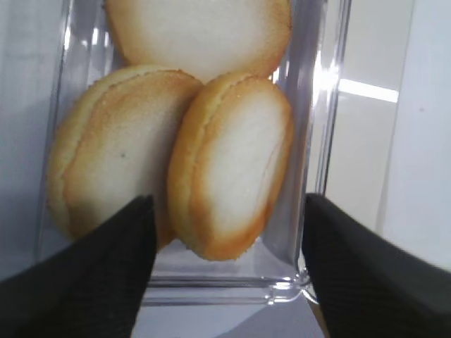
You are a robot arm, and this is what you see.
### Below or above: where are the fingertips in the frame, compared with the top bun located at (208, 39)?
below

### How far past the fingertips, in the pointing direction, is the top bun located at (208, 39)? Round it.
0.09 m

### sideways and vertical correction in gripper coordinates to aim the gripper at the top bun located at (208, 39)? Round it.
left by 0.01 m, up by 0.06 m

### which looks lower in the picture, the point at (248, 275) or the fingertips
the point at (248, 275)

